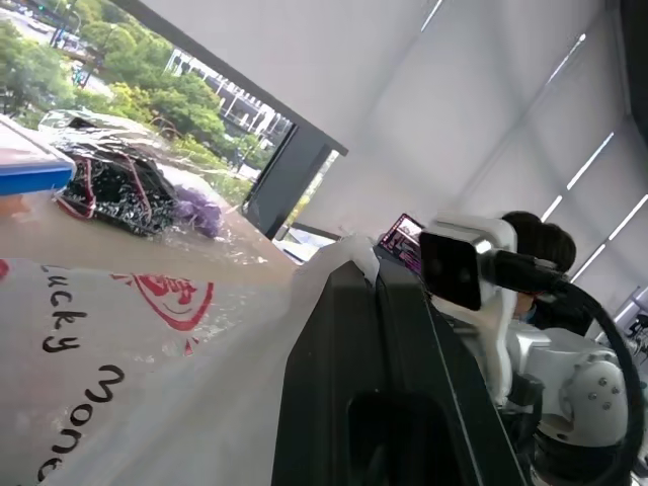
> In this picture, how far from the camera is pixel x=441, y=352? Use mm.
about 63 millimetres
> Which of the two, pixel x=147, y=180 or pixel x=497, y=357, is further from the camera?
pixel x=147, y=180
> distance from pixel x=539, y=292 to pixel x=615, y=390? Use mm.
about 130 millimetres
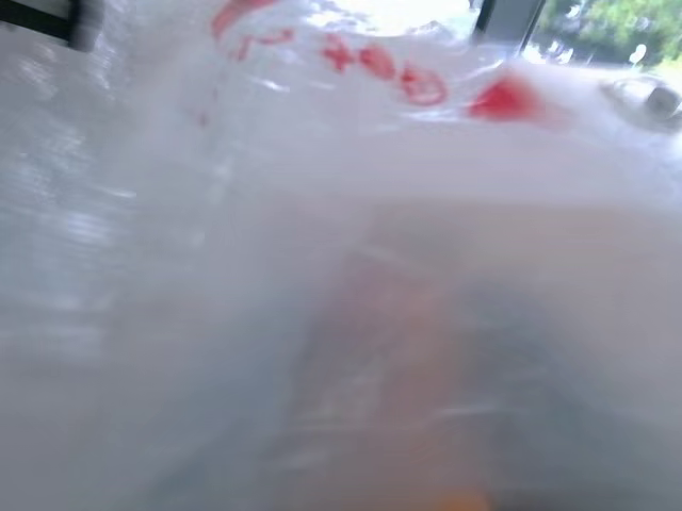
> In this picture, how far from the camera is pixel x=124, y=475? Use mm.
about 150 millimetres
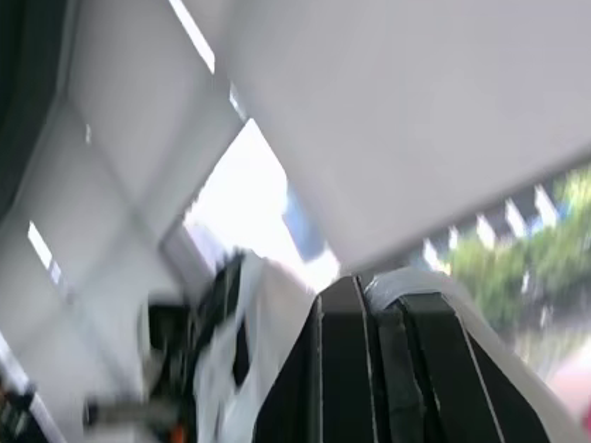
> In this picture, how far from the camera is pixel x=454, y=397? Use mm.
about 64 millimetres
